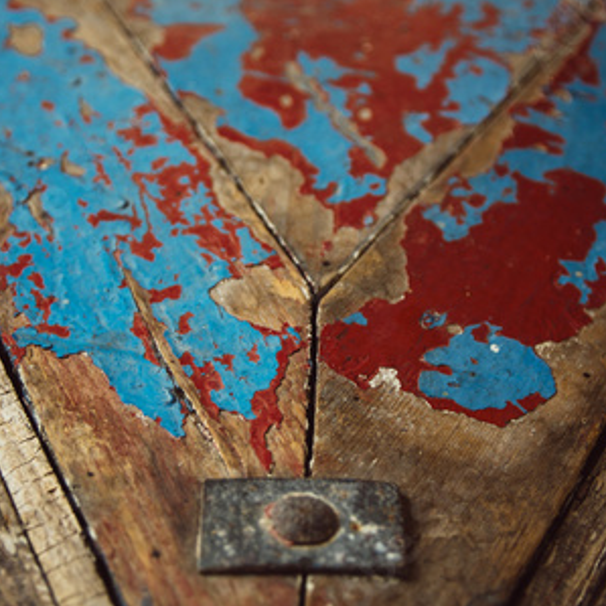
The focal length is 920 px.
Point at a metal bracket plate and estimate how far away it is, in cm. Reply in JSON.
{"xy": [300, 527], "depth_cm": 24.8}
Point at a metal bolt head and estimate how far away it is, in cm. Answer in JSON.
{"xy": [303, 519], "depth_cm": 24.9}
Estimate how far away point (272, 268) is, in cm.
31.4
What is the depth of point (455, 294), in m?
0.312
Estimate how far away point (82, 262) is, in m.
0.309
